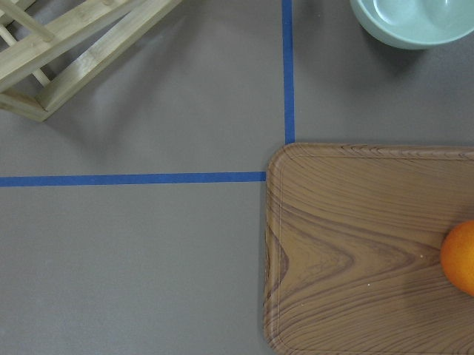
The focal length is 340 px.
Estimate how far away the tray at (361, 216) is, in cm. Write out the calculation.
Actual size ~ 16.8 cm
Edge pixels: (266, 249), (438, 249)
Size in pixels = 438 - 266 = 172 px
Depth = focal length * actual size / size in pixels = 340 * 16.8 / 172 = 33.2 cm
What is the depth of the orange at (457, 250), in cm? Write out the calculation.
Actual size ~ 5.5 cm
Edge pixels: (457, 225), (457, 287)
Size in pixels = 287 - 225 = 62 px
Depth = focal length * actual size / size in pixels = 340 * 5.5 / 62 = 30.2 cm
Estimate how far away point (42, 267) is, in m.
0.35
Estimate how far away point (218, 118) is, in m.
0.35
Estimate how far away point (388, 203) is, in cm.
33.6
